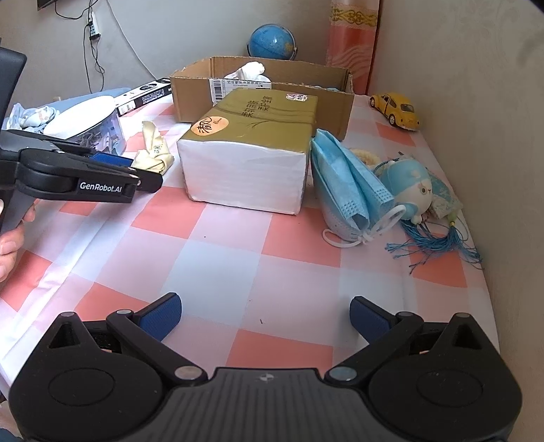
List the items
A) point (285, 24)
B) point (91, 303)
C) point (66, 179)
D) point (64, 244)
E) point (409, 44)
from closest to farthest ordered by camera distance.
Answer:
1. point (66, 179)
2. point (91, 303)
3. point (64, 244)
4. point (409, 44)
5. point (285, 24)

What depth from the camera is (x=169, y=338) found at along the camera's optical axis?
13.4 centimetres

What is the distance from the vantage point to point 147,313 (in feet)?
0.31

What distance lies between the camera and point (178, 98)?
0.30 metres

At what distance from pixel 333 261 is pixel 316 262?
0.01 meters

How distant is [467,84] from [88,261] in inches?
17.20

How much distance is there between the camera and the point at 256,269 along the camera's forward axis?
6.78 inches

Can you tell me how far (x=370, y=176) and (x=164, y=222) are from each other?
161 mm

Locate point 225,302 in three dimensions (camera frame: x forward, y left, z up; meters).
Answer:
(0.153, 0.028, -0.050)

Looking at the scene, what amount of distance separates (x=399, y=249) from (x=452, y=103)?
0.24 metres

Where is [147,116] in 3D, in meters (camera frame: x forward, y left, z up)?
(0.371, 0.202, 0.174)

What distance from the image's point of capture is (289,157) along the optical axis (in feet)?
0.57

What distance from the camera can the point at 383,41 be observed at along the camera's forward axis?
1.955 feet

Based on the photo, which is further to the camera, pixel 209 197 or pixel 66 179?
pixel 209 197

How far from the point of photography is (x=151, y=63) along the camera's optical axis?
117.8cm

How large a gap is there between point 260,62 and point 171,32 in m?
1.13

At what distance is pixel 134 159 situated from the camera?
23.0cm

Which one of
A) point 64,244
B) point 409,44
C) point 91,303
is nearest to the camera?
point 91,303

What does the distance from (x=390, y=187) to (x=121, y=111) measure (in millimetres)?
435

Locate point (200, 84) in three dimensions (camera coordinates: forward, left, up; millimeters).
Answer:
(282, 86, 168)

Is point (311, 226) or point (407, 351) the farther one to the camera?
point (311, 226)

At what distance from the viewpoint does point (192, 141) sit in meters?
0.18

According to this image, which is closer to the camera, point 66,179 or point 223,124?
point 66,179
